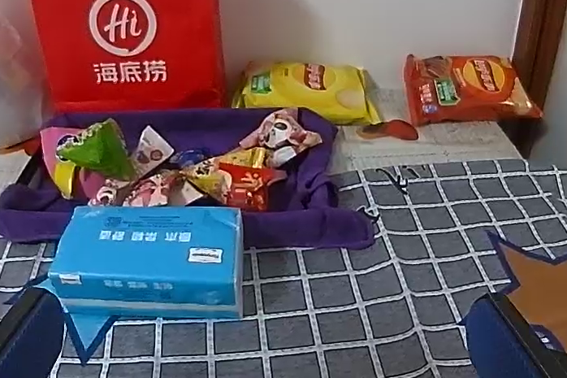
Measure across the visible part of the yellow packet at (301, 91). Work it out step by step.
Real size ≈ 16.8 cm
Edges: (241, 87), (368, 96)
Size in the image = √((368 - 241)² + (96 - 87)²) = 127 px
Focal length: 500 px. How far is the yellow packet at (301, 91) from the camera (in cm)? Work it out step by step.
Distance = focal length · real size / size in the image = 500 · 16.8 / 127 = 66.1 cm
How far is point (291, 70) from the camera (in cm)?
67.6
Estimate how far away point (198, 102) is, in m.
0.62
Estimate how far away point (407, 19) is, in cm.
68.9
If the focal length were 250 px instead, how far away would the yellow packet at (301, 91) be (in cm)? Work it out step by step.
Distance = focal length · real size / size in the image = 250 · 16.8 / 127 = 33.1 cm
